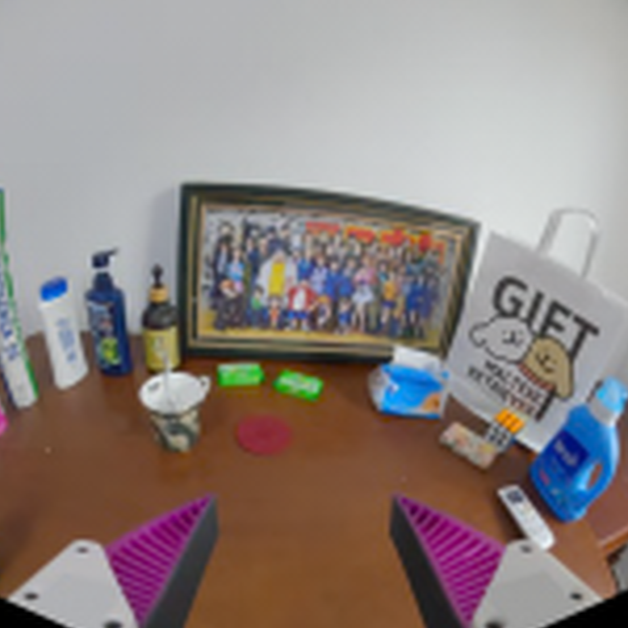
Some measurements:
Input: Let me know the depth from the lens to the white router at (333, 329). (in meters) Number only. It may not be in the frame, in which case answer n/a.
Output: n/a
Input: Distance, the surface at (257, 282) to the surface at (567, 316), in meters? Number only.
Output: 0.589
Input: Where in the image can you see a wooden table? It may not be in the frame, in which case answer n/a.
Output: (320, 517)
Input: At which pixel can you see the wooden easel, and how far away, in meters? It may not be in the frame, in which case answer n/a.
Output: n/a
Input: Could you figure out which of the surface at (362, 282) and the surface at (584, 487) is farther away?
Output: surface at (362, 282)
